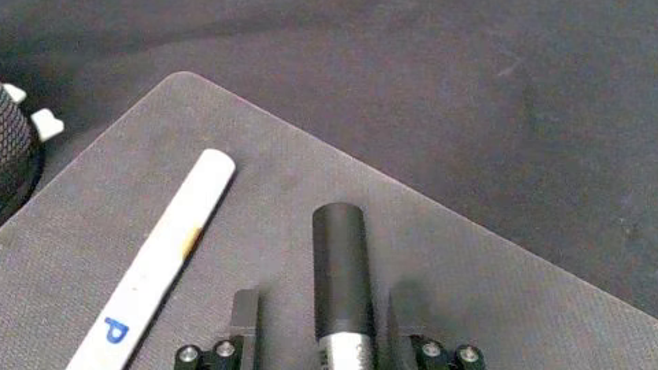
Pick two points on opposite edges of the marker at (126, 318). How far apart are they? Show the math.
Physical size ≈ 1.5 cm
Edges: (106, 305), (144, 329)
Apparent size = √((144 − 106)² + (329 − 305)²) = 45 px
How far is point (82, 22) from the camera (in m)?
0.272
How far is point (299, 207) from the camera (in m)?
0.209
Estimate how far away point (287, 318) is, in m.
0.183
